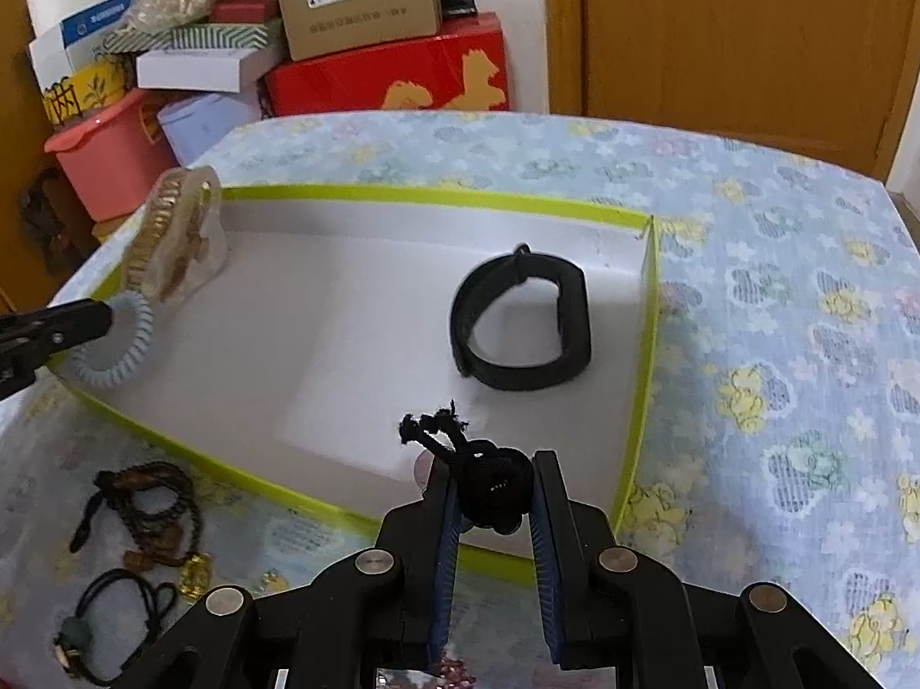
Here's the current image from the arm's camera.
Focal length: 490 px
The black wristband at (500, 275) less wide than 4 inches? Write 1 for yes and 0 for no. 1
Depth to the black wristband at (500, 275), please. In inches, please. 8.0 inches
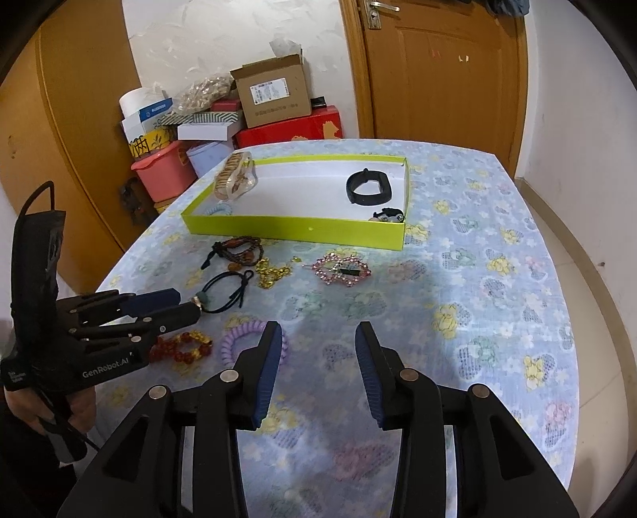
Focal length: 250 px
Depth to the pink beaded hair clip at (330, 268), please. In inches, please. 8.8 inches
